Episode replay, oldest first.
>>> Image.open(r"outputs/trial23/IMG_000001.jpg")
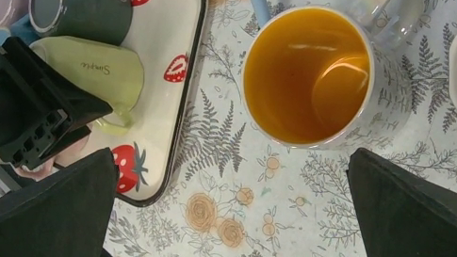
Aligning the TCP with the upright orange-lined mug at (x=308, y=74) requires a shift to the right.
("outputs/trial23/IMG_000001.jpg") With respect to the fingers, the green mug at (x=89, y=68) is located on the left.
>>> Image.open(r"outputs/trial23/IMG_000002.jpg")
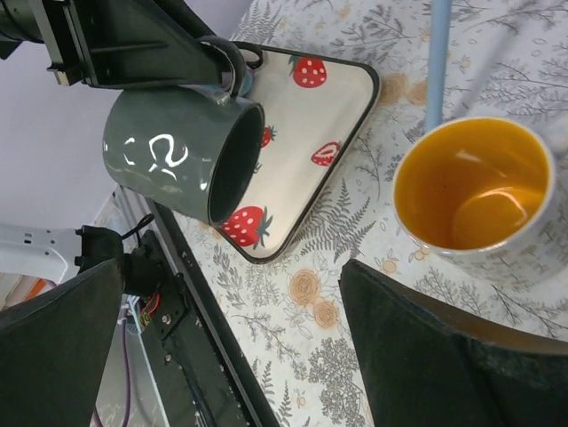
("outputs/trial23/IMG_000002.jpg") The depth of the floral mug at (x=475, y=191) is 30.7 cm.
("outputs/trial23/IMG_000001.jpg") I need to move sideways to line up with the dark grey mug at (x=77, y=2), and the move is 17.2 cm left.
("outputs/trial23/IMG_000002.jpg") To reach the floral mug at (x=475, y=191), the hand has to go right.
